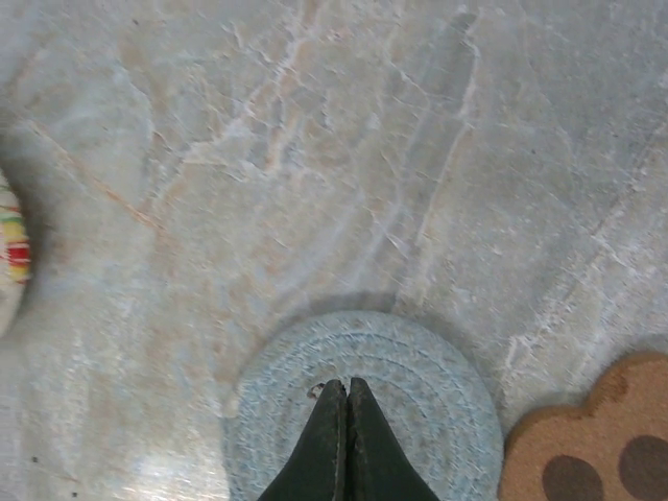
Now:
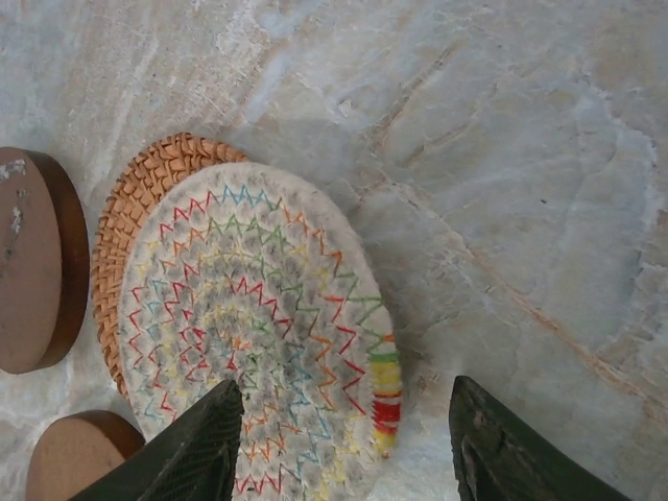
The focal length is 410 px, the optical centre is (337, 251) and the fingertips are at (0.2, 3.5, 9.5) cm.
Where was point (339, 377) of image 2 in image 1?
out of view
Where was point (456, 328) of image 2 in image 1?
[68, 206]
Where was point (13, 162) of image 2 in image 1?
out of view
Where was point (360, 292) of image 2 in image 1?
out of view
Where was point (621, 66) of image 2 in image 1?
[132, 57]
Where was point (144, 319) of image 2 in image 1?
out of view
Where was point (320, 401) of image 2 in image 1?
out of view
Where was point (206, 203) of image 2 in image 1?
out of view
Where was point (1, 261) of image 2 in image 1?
out of view
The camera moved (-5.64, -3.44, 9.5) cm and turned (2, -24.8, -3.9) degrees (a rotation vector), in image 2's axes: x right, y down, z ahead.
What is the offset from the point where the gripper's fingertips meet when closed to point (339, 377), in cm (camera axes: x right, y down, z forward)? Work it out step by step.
Match in image 1: out of view, so can't triangulate
Estimated depth ≈ 9.9 cm
Right of the camera = (x - centre x) * depth / focal length = (339 - 337) * 9.9 / 410 = 0.0 cm
Down from the camera = (y - centre y) * depth / focal length = (377 - 251) * 9.9 / 410 = 3.0 cm
From the fingertips = (right, down, depth) - fingertips = (0.0, 3.0, 9.9) - (0.2, 3.5, 9.5) = (-0.2, -0.5, 0.4) cm
Would the fingertips close on that exact spot? maybe
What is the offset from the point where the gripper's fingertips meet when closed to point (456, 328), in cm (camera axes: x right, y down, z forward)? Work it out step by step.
Match in image 1: (68, 206)
Lens distortion: small
Without the rotation = (68, 206) rotated by (-2, 24.8, 3.9) degrees = (279, 217)
Parallax in x = 279 - 456 = -177 px
Pixels from centre = 279 - 337 = -58 px
Depth = (focal length * move right - pixels from centre * move ahead) / parallax = (410 * (-5.64) - (-58) * 9.5) / (-177) = (-2312.4 - (-551)) / (-177) = -1761.4 / (-177) = 10.0 cm
Right of the camera = (x - centre x) * depth / focal length = (456 - 337) * 10.0 / 410 = 2.9 cm
Down from the camera = (y - centre y) * depth / focal length = (328 - 251) * 10.0 / 410 = 1.9 cm
From the fingertips = (right, down, depth) - fingertips = (2.9, 1.9, 10.0) - (0.2, 3.5, 9.5) = (2.7, -1.6, 0.5) cm
Would the fingertips close on that exact spot? maybe
